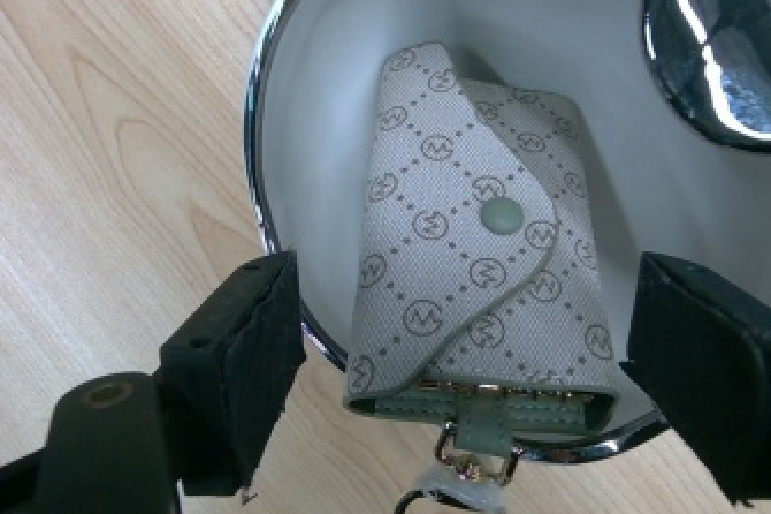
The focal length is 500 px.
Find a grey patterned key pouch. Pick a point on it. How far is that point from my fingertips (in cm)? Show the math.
Where the fingertips would meet: at (462, 280), depth ≈ 11.2 cm
Grey patterned key pouch: at (482, 349), depth ≈ 11.2 cm
Forward = object depth − fingertip depth = 11.2 − 11.2 = 0.0 cm
Right of the fingertips ≈ 0.4 cm
Down from the fingertips ≈ 1.5 cm
Distance = √(forward² + right² + down²) = √(0.0² + 0.4² + 1.5²) = 1.6 cm
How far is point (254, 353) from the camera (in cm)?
7.4
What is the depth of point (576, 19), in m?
0.150
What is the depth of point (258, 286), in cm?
8.2
